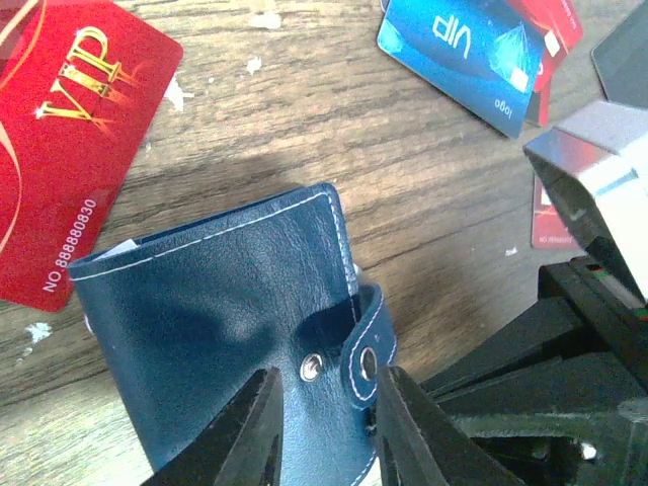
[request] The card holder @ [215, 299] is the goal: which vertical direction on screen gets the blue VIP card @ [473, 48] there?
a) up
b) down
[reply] b)
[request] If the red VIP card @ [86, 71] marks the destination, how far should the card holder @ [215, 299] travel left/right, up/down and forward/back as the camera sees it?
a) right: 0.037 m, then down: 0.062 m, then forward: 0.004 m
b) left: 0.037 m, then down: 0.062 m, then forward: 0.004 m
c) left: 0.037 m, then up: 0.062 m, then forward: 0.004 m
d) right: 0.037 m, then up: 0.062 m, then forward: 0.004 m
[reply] c)
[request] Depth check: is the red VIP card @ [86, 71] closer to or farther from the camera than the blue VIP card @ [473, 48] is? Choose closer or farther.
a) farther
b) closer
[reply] b)
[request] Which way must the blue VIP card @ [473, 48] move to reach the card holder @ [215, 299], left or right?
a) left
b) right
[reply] a)
